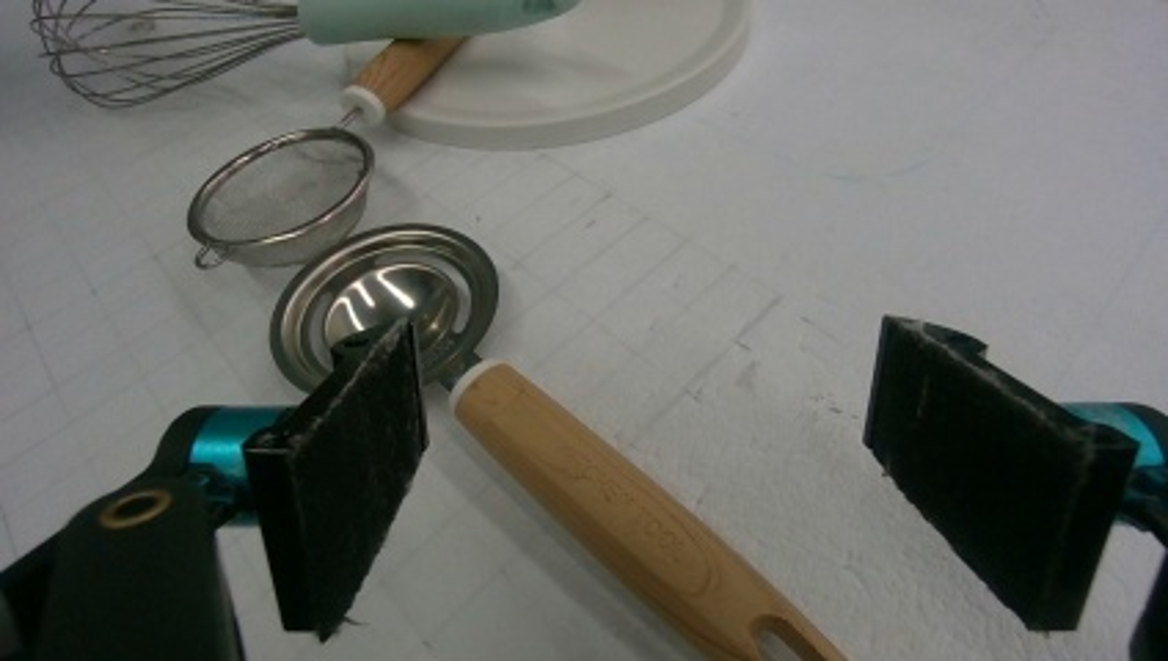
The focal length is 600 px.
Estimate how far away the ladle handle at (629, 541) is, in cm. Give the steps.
True size ≈ 2.1 cm
Endpoints: (607, 567), (670, 497)
Apparent size = √((670 − 607)² + (567 − 497)²) = 94 px
Distance = focal length × true size ÷ apparent size = 600 × 2.1 ÷ 94 = 13.4 cm
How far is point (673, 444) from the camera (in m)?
0.167
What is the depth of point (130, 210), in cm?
25.9
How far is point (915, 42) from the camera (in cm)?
27.5
